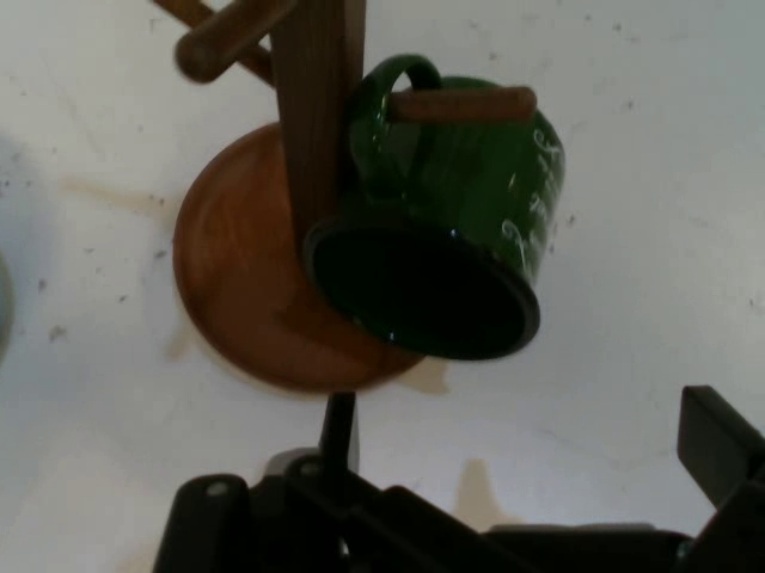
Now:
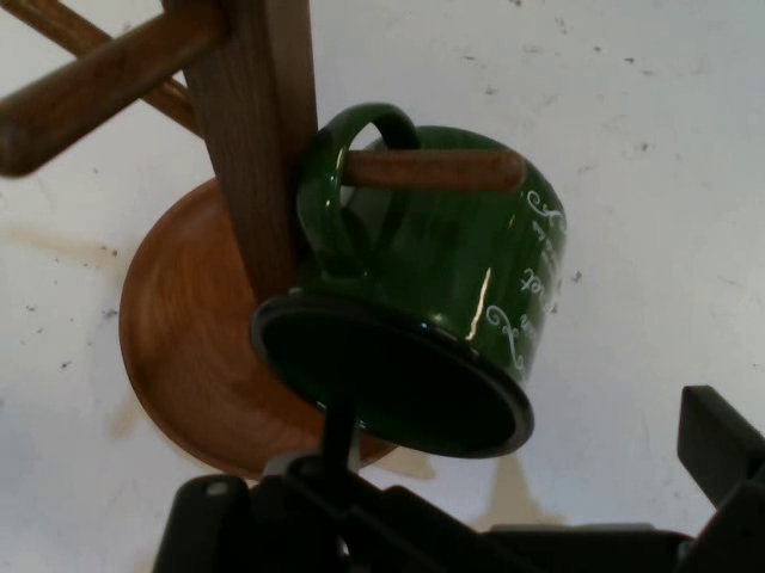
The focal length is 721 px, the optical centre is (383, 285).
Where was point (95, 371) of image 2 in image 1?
[149, 304]
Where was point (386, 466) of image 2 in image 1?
[407, 381]
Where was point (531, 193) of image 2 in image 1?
[536, 132]
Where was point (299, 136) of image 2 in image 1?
[352, 80]
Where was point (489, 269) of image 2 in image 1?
[504, 189]
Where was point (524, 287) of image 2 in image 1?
[531, 208]
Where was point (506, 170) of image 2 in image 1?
[522, 101]
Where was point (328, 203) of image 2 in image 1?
[374, 137]
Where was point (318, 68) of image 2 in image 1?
hidden
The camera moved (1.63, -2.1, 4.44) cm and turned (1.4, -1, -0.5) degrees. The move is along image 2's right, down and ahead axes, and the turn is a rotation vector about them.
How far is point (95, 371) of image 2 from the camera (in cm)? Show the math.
In image 1: (149, 304)
Lens distortion: small
Corrected for the turn = (149, 304) rotated by (-1.4, 1, 0.5) degrees = (162, 320)
Shift in x = 162 - 95 = 67 px
Pixels from centre = 162 - 383 = -221 px
Depth = (focal length · move right - pixels from centre · move ahead) / shift = (721 · 1.63 - (-221) · 4.44) / 67 = (1175.23 - (-981.24)) / 67 = 2156.47 / 67 = 32.2 cm
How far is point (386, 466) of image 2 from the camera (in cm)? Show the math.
In image 1: (407, 381)
Lens distortion: small
Corrected for the turn = (407, 381) rotated by (-1.4, 1, 0.5) degrees = (419, 399)
Shift in y = 399 - 466 = -67 px
Pixels from centre = 399 - 285 = 114 px
Depth = (focal length · move down - pixels from centre · move ahead) / shift = (721 · (-2.1) - 114 · 4.44) / (-67) = (-1514.1 - 506.16) / (-67) = -2020.26 / (-67) = 30.2 cm
